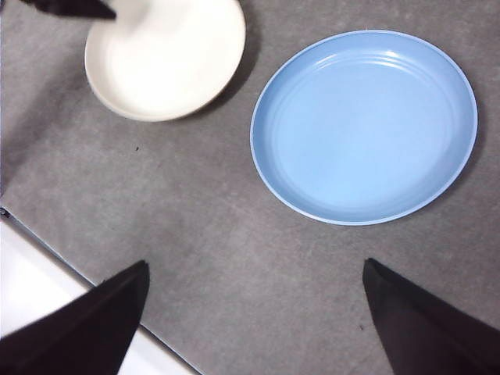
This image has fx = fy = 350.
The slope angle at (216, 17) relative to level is 31°.
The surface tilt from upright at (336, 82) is 86°.
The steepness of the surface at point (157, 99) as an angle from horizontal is 10°.
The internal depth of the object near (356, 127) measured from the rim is 19 mm.
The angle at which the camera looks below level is 63°.
